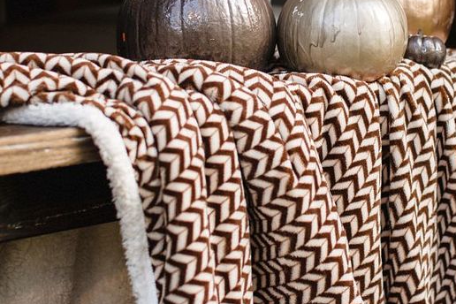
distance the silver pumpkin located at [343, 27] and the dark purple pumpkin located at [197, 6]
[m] About 0.2 m.
